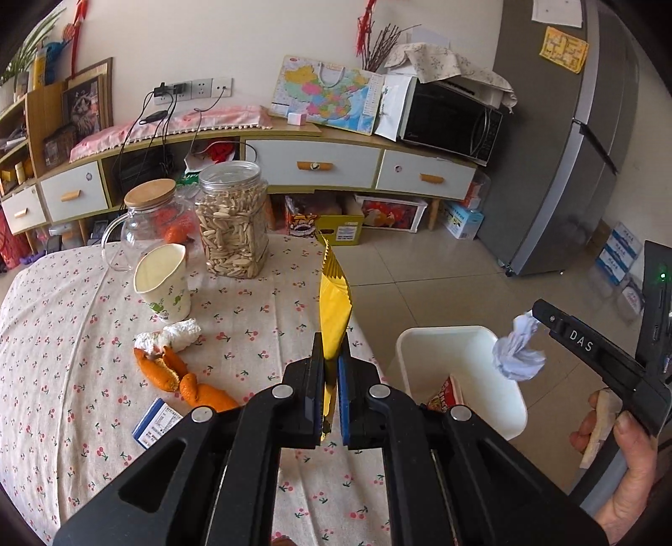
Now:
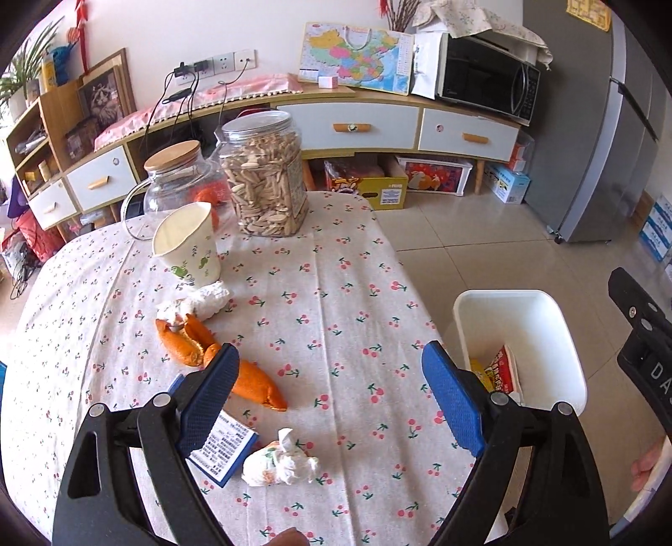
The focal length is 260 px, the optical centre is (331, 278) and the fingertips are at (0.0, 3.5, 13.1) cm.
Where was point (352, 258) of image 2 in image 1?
[306, 302]
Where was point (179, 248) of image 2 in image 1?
[158, 288]
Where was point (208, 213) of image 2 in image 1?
[183, 257]
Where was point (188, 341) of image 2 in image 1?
[165, 370]
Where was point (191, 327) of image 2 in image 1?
[168, 357]
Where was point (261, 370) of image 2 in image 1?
[230, 397]
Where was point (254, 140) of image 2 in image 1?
[227, 193]
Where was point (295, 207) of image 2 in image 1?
[258, 253]
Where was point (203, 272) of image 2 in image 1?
[176, 308]
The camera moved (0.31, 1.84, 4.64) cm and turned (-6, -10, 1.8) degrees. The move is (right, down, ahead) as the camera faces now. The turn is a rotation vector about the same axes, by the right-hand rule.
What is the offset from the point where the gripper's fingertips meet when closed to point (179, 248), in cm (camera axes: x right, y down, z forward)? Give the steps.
Same point in image 1: (158, 288)
Lens distortion: too large to triangulate
Depth by eye ≈ 21.8 cm
Right of the camera ≈ -14.6 cm
Down from the camera ≈ -2.8 cm
From the fingertips = (right, down, depth) - fingertips = (-14.6, -2.8, 21.8) - (0.0, 3.5, 13.1) = (-14.6, -6.3, 8.7) cm
Between the fingers? no
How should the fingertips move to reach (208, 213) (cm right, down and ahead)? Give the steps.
Same point in image 1: (183, 257)
Lens distortion: too large to triangulate
Depth by eye ≈ 24.7 cm
Right of the camera ≈ -12.9 cm
Down from the camera ≈ -6.8 cm
From the fingertips = (right, down, depth) - fingertips = (-12.9, -6.8, 24.7) - (0.0, 3.5, 13.1) = (-12.9, -10.3, 11.6) cm
Between the fingers? no
